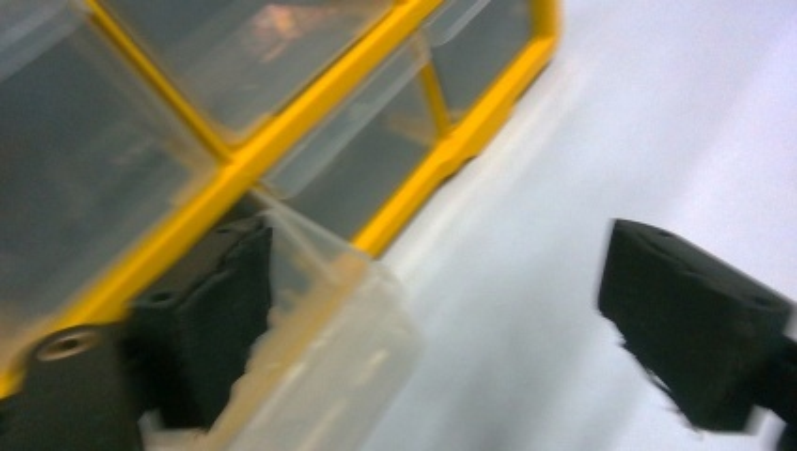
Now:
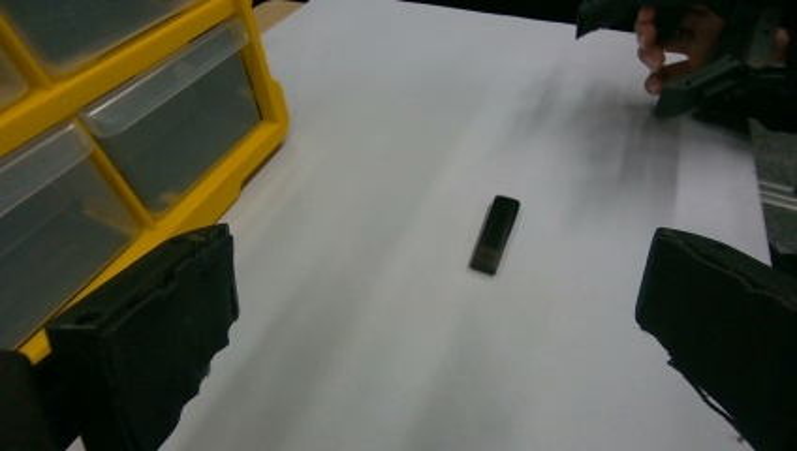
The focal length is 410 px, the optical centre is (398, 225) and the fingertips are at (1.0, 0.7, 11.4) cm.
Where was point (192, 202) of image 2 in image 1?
[482, 112]
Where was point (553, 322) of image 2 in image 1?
out of view
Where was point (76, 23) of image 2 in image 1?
out of view
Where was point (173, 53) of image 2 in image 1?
out of view
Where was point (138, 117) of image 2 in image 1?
[460, 26]
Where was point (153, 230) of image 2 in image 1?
[449, 139]
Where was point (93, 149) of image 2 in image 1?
[428, 58]
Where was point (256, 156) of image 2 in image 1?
[531, 72]
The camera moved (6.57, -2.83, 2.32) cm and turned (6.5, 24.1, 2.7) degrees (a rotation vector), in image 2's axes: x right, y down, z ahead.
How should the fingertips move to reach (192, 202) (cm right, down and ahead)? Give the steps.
Same point in image 1: (482, 112)
Lens distortion: small
Corrected for the turn = (482, 112) rotated by (-6.5, -24.1, -2.7) degrees = (303, 161)
Shift in x = 303 - 192 = 111 px
Pixels from centre = 303 - 398 = -95 px
Depth = (focal length * move right - pixels from centre * move ahead) / shift = (410 * 6.57 - (-95) * 2.32) / 111 = (2693.7 - (-220.4)) / 111 = 2914.1 / 111 = 26.3 cm
Right of the camera = (x - centre x) * depth / focal length = (192 - 398) * 26.3 / 410 = -13.2 cm
Down from the camera = (y - centre y) * depth / focal length = (202 - 225) * 26.3 / 410 = -1.5 cm
From the fingertips = (right, down, depth) - fingertips = (-13.2, -1.5, 26.3) - (1.0, 0.7, 11.4) = (-14.2, -2.2, 14.9) cm
Would the fingertips close on that exact spot? no
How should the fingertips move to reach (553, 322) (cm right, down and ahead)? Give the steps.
Same point in image 1: out of view, so can't triangulate
Depth by eye: about 23.3 cm
Right of the camera = (x - centre x) * depth / focal length = (553 - 398) * 23.3 / 410 = 8.8 cm
Down from the camera = (y - centre y) * depth / focal length = (322 - 225) * 23.3 / 410 = 5.5 cm
From the fingertips = (right, down, depth) - fingertips = (8.8, 5.5, 23.3) - (1.0, 0.7, 11.4) = (7.8, 4.8, 11.9) cm
Would the fingertips close on that exact spot? no
